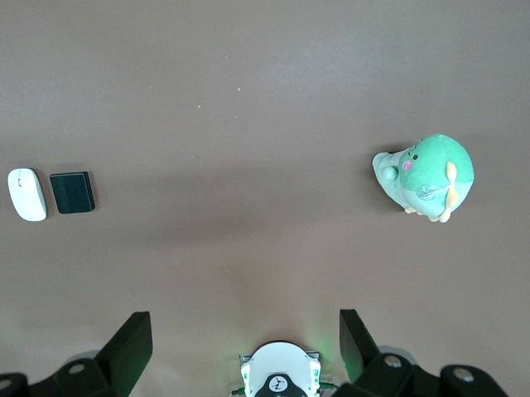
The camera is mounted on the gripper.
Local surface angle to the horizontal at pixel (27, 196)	4°
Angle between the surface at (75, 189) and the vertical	87°
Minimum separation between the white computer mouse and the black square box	3.1 cm
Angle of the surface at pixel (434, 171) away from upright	61°
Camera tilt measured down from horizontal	74°
